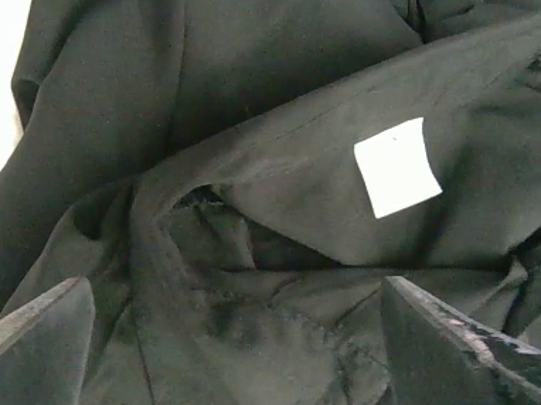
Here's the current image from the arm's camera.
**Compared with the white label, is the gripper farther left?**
yes

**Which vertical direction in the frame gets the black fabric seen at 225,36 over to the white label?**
down

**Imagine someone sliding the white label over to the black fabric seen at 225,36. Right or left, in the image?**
left

